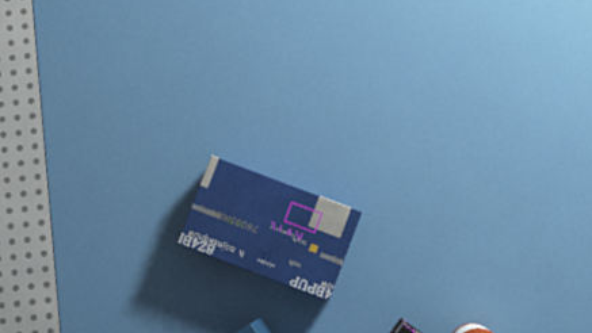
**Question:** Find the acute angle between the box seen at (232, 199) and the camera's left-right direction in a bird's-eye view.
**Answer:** 21°

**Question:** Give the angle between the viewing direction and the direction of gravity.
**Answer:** 6°

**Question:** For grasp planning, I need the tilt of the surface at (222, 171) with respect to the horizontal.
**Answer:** 0°

